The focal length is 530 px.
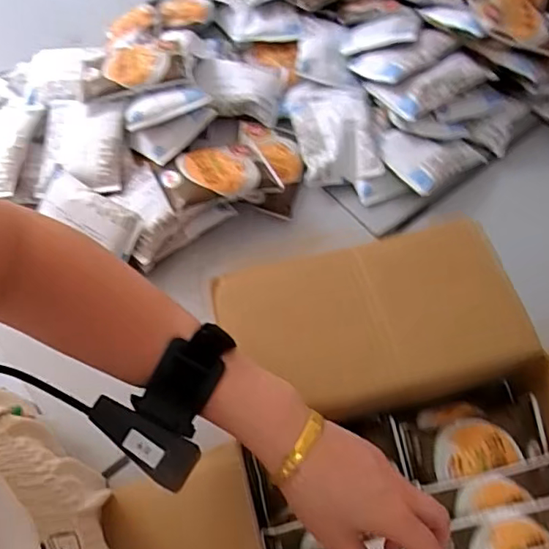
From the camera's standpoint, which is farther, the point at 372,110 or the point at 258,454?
the point at 372,110

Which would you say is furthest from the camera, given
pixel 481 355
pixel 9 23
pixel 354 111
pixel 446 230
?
pixel 9 23

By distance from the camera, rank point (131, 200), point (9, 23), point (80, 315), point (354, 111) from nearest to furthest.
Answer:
point (80, 315) < point (131, 200) < point (354, 111) < point (9, 23)

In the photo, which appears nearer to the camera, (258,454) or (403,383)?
(258,454)

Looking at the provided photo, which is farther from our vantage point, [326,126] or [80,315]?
[326,126]

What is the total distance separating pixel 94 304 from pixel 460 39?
566mm

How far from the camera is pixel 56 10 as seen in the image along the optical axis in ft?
3.281

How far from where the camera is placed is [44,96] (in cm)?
63.9

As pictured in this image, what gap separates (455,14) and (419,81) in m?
0.088

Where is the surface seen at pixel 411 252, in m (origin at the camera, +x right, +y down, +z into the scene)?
(0.125, -0.020, 0.482)

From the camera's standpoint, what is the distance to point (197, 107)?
598 millimetres

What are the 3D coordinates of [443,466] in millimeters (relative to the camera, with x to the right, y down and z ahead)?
(145, 165, 451)

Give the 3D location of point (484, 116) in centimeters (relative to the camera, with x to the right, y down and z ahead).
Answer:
(25.9, -19.5, 64.7)

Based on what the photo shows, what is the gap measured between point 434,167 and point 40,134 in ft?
1.558

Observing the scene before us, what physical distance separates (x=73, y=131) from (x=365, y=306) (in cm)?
38.9

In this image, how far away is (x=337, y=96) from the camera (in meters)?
0.664

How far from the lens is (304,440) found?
31.5cm

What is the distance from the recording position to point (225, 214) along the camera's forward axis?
608 mm

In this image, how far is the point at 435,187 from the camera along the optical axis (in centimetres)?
61.2

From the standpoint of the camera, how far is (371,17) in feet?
2.335

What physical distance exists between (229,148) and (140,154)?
0.103m

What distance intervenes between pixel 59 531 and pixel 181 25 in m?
0.624

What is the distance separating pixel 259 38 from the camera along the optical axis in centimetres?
70.4
